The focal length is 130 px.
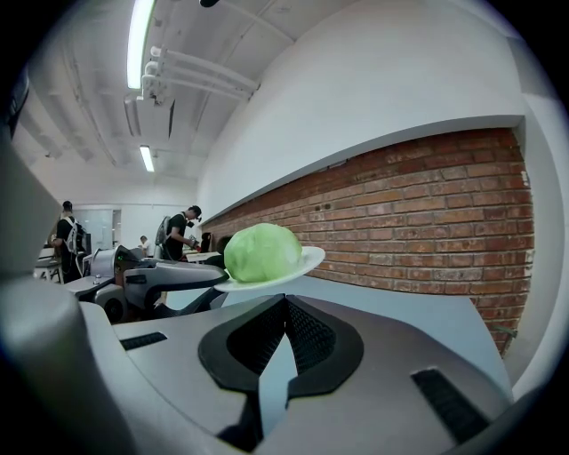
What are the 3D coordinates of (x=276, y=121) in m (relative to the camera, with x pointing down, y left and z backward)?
(-0.832, 0.069, -0.879)

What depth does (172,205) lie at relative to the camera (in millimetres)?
3496

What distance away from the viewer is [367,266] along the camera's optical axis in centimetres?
58.2

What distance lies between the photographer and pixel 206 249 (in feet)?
8.973

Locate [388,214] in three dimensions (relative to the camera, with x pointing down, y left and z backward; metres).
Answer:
(-0.062, -0.462, -0.514)

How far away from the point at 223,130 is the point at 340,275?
9.386ft

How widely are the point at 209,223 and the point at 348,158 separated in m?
3.205

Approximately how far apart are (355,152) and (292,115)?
0.550 metres

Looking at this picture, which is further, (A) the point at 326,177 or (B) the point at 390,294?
(A) the point at 326,177

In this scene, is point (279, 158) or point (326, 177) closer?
point (326, 177)

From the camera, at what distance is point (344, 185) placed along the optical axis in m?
0.670

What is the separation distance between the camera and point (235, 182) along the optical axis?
4.681 ft

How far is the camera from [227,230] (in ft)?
6.599

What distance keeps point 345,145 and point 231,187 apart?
1.356 metres

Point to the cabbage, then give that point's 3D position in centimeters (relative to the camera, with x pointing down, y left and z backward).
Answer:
[260, 251], at (2.5, 2.6, -13.7)

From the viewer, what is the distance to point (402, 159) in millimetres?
447

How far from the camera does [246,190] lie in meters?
1.209

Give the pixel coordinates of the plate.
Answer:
(308,260)

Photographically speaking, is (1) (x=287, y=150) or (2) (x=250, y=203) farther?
(2) (x=250, y=203)
